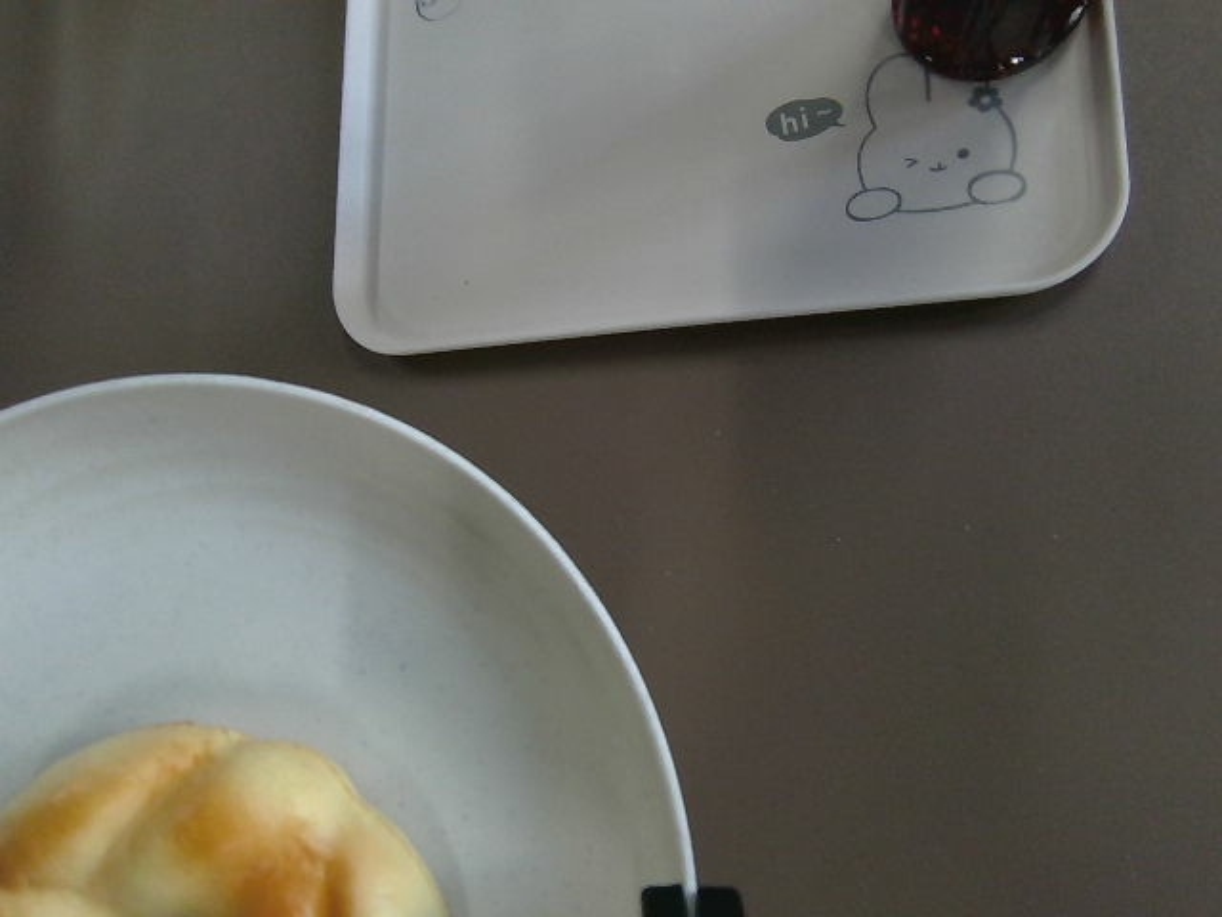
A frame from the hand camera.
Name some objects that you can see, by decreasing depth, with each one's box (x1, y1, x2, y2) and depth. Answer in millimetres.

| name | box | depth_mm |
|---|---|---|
| white rectangular tray | [334, 0, 1128, 353] | 371 |
| bread bun | [0, 724, 447, 917] | 166 |

